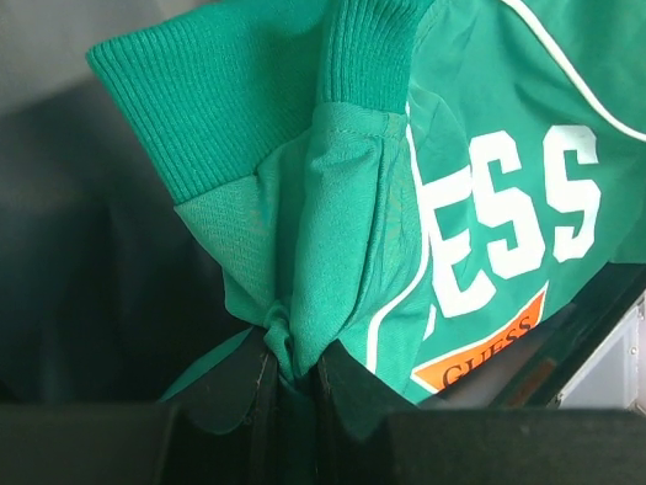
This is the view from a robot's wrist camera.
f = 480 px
Report the depth value at the fabric at pixel (340, 200). Measure in centimeters.
approximately 12.2 cm
Of point (84, 28) and point (241, 277), which one is farther from the camera?
point (84, 28)
So how far away from us is point (27, 78) in this picture (centimeters)?
approximately 19.4 cm
I want to know how far point (340, 150) is from the camera. Measure in centimeters.
approximately 12.6 cm
What's the distance to point (614, 371) from the camera position (centimeters)?
approximately 65.1 cm
Point (350, 94) and point (466, 382): which is further from the camera?
point (466, 382)
Between the fabric at pixel (340, 200) and point (350, 94), what's the distance (centimeters)?
approximately 3.0 cm
